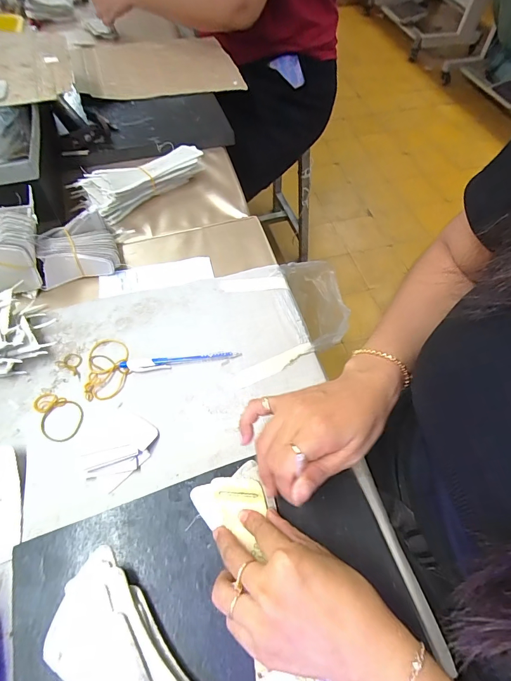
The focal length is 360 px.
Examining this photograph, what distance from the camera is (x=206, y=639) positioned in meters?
0.28

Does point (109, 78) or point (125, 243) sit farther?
point (109, 78)

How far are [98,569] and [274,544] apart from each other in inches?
6.13

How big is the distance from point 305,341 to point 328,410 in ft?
0.56

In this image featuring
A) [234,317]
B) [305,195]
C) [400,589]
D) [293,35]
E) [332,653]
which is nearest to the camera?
[332,653]

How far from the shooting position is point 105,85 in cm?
68.8

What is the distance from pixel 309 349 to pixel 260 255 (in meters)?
0.17

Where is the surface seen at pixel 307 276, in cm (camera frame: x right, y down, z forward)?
(9.1, -11.4, 64.3)

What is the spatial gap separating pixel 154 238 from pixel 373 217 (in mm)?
1334

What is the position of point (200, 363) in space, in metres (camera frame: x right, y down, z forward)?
(-0.065, 0.026, 0.427)

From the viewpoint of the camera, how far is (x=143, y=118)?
65.0 centimetres

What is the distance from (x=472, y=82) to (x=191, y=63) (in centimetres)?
220.0

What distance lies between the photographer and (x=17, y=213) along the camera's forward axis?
424mm

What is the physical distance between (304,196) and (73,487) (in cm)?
113.0

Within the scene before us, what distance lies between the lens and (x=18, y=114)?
515 millimetres

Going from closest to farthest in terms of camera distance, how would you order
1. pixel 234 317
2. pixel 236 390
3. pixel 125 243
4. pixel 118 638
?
1. pixel 118 638
2. pixel 236 390
3. pixel 234 317
4. pixel 125 243

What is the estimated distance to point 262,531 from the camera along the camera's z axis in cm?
27.4

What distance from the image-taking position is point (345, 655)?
22.2 cm

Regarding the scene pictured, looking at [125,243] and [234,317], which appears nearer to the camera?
[234,317]

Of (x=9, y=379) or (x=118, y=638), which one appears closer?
(x=118, y=638)

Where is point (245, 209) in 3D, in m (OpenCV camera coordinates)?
(-0.017, -0.207, 0.576)

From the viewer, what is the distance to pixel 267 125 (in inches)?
34.26

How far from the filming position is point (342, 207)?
5.372 ft
